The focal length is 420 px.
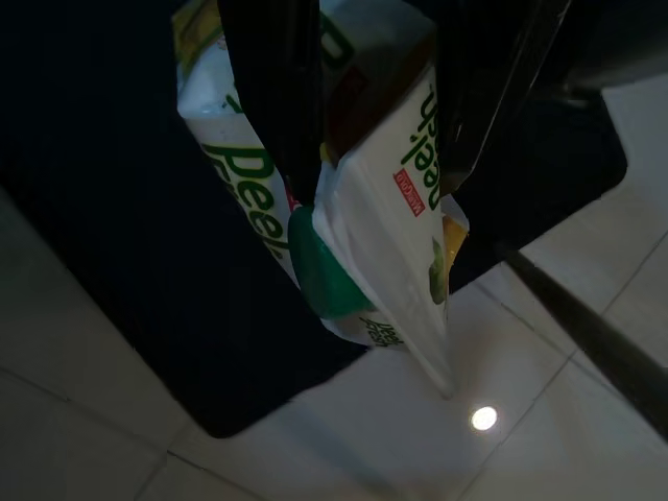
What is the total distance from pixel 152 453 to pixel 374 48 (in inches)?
34.26

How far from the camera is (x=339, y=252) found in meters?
0.074

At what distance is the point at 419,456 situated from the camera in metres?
0.856

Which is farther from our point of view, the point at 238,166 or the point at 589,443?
the point at 589,443

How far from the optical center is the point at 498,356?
32.60 inches

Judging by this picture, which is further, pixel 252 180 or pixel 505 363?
pixel 505 363

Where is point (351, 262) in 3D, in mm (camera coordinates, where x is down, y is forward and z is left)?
(1, 76, -3)

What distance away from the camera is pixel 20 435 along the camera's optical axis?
766 millimetres

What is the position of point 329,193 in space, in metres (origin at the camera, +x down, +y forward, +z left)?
(-0.011, 0.070, 0.001)

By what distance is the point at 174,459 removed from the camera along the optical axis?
0.774 m

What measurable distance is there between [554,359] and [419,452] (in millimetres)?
342

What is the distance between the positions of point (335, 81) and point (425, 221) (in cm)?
3.4

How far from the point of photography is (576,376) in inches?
34.59

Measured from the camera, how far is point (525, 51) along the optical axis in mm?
67

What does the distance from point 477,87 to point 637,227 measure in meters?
0.954

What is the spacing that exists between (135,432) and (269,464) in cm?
26.1

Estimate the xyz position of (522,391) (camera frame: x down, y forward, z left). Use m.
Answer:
(0.279, 0.859, -0.392)

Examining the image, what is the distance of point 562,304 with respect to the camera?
0.515 meters

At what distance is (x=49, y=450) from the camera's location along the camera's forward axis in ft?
2.527

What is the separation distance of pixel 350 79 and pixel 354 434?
33.12 inches

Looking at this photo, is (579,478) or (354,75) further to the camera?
(579,478)
